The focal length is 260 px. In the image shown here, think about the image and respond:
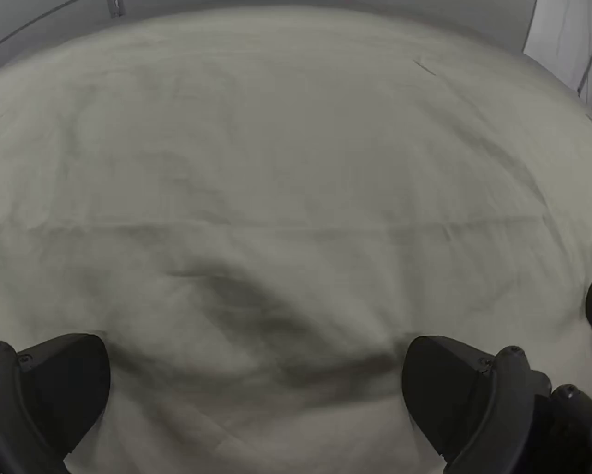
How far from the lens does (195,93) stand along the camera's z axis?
15.3cm

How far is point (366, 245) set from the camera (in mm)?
102

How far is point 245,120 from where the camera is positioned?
137mm

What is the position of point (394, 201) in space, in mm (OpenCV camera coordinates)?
(45, -15, 114)

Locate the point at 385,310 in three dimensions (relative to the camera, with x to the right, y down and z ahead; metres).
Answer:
(0.032, 0.026, 0.089)

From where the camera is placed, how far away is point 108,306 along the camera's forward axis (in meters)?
0.077

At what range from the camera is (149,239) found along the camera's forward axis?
0.306 ft

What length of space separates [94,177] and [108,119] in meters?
0.061

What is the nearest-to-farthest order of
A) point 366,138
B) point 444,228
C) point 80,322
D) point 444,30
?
point 80,322 < point 444,228 < point 366,138 < point 444,30

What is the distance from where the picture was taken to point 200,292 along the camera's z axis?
85mm

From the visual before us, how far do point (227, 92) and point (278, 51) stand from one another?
0.094 meters

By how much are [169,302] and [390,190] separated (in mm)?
104

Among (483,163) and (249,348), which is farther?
(483,163)

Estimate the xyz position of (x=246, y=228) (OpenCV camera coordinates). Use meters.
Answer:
(-0.019, -0.003, 0.101)

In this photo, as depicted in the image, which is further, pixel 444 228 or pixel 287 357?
pixel 444 228

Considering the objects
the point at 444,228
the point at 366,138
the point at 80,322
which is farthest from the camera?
the point at 366,138

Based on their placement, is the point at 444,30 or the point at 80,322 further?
the point at 444,30

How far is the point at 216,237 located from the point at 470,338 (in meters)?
0.108

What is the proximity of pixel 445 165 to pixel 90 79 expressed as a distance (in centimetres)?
31.5

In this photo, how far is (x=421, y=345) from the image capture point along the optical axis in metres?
0.078

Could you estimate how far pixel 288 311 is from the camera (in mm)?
86

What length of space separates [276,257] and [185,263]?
0.034m

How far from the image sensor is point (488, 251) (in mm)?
105
